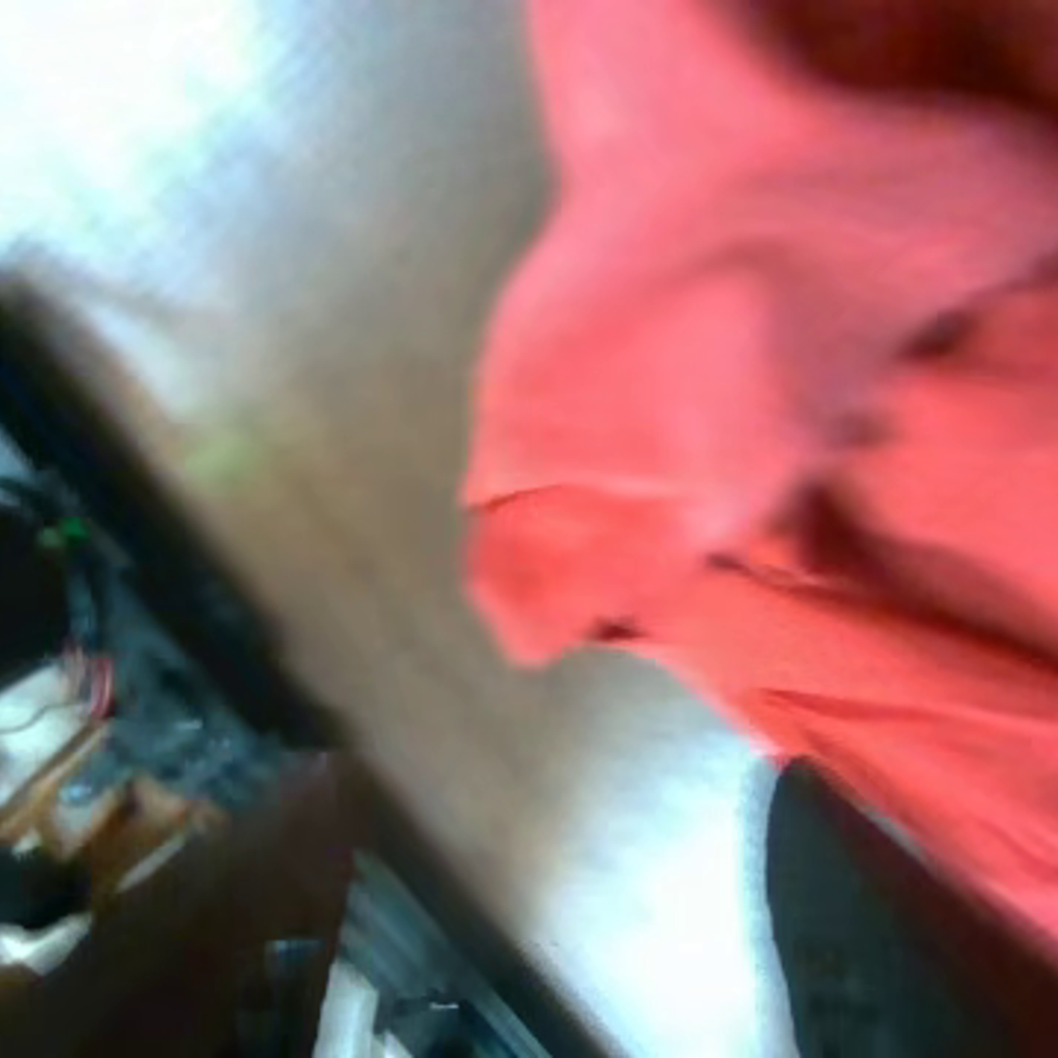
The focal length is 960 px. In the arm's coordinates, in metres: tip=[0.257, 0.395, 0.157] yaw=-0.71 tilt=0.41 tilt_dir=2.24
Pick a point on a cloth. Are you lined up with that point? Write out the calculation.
Cloth: pixel (988, 392)
Where the gripper would land: (795, 487)
Gap right in the picture ~ 0.037 m
Gap up in the picture ~ 0.023 m
Picture right, in the arm's axes = (cos(yaw), sin(yaw)) = (cos(-0.71), sin(-0.71)) = (0.758, -0.652)
Picture up, in the arm's axes = (-sin(yaw), cos(yaw)) = (0.652, 0.758)
Move = gap right * picture right + gap up * picture up = 0.037 * (0.758, -0.652) + 0.023 * (0.652, 0.758) = (0.043, -0.007) m
New position = tip + move = (0.257, 0.395) + (0.043, -0.007) = (0.300, 0.388) m
Length of the move = sqrt(0.043**2 + (-0.007)**2) = 0.044 m
Lined up (within 0.02 m)? 0.044 >= 0.02, so no
